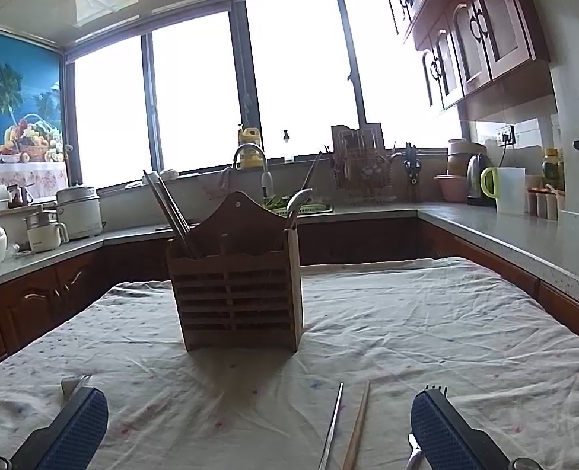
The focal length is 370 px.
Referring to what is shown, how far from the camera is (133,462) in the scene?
0.218 meters

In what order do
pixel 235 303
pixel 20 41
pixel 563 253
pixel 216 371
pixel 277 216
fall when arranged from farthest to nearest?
pixel 20 41
pixel 563 253
pixel 277 216
pixel 235 303
pixel 216 371

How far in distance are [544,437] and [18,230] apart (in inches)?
85.64

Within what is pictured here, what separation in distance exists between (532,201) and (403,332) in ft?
3.075

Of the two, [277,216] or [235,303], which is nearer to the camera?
[235,303]

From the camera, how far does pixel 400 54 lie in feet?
6.680

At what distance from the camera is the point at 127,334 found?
0.484 meters

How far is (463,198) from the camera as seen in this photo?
5.255 ft

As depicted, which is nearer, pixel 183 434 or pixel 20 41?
pixel 183 434

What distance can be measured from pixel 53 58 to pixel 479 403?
301.8 centimetres

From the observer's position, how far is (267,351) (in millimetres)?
408

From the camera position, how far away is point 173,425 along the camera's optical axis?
27.0cm

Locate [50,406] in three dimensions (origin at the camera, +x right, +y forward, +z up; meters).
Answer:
(-0.247, 0.288, -0.172)

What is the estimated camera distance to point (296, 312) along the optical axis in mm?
419

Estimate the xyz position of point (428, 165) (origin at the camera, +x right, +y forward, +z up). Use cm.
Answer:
(74.4, 183.9, 38.8)

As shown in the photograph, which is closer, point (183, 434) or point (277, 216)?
point (183, 434)

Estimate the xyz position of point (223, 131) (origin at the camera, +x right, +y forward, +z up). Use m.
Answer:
(-0.404, 2.243, 0.668)

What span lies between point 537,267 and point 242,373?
484mm

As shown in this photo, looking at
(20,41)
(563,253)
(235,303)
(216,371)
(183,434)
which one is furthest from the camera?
(20,41)

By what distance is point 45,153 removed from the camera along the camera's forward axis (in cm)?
204.0

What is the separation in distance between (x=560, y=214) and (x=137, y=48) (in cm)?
260.5

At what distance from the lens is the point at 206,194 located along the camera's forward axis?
2.076 metres

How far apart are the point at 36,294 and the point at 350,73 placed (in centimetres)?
203.9
